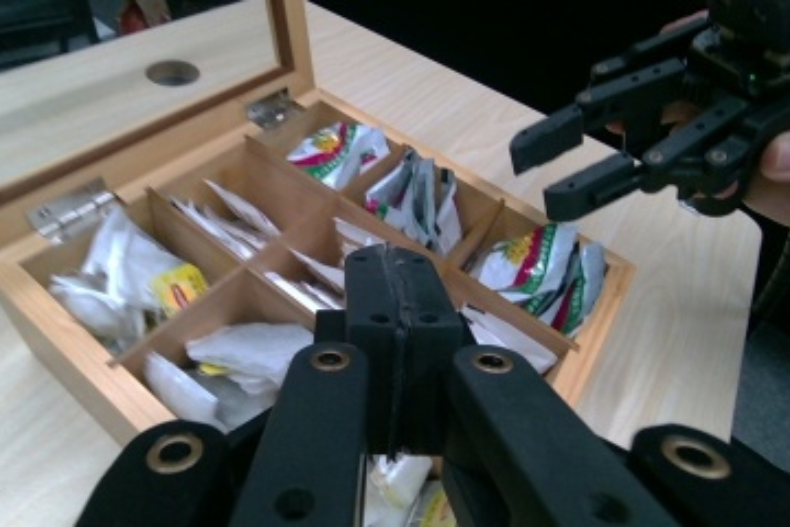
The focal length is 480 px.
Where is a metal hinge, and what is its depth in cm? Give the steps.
Location: (71, 214)
Edges: (37, 231), (114, 193)
Span in pixels = √((114 − 37)² + (231 − 193)²) = 86 px
Real span ≈ 3.8 cm
Distance from the camera = focal length × real span ÷ span in pixels = 480 × 3.8 ÷ 86 = 21.2 cm
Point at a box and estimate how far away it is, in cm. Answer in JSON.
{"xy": [185, 104], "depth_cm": 26.5}
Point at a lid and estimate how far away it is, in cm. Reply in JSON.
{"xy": [7, 135], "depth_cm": 20.1}
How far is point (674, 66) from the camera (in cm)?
23.0
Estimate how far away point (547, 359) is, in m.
0.224
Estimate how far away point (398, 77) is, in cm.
50.9
